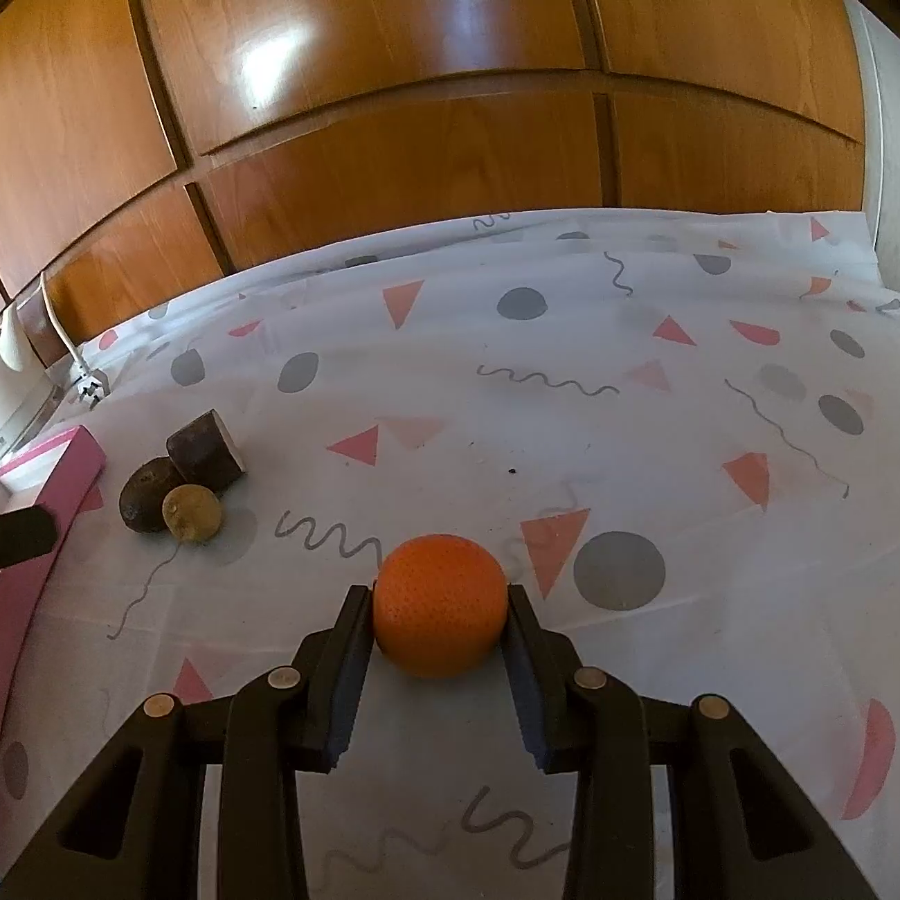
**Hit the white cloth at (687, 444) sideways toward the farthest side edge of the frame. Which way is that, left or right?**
left

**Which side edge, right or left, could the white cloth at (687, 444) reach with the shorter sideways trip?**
right

